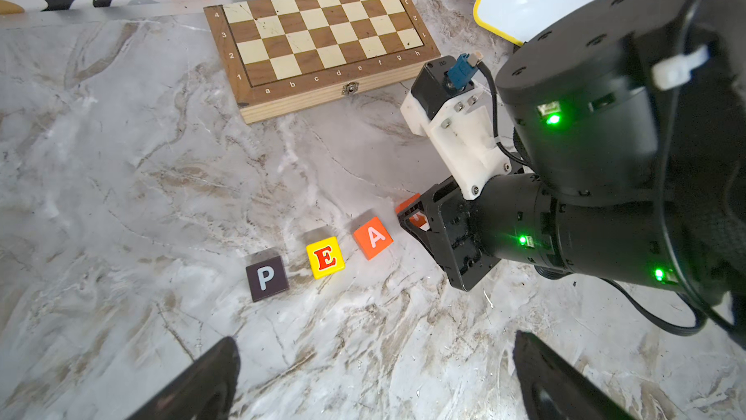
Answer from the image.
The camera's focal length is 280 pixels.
(1) Tell me the sideways offset of the block at [325, 257] relative to the end effector. A rough figure will do. Don't use digits.
Solution: Left: five centimetres.
(2) Along the gripper's pointing direction, would the block at [325, 257] lie beyond a 20 centimetres advance? (yes/no)
Solution: No.
